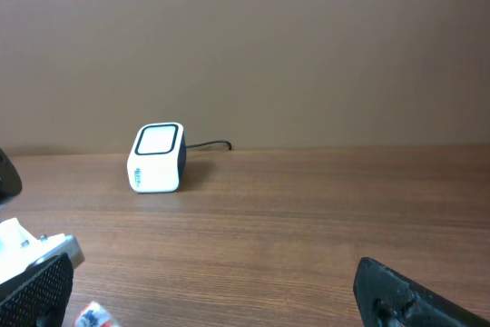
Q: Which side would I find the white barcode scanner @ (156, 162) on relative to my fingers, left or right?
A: left
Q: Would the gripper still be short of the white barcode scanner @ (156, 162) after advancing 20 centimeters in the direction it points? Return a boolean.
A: true
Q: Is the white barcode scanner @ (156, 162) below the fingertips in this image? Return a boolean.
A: false
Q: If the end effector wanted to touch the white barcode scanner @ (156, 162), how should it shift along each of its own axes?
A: left: 9.8 centimeters; down: 13.4 centimeters; forward: 37.8 centimeters
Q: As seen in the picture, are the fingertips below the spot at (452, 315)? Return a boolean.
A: false
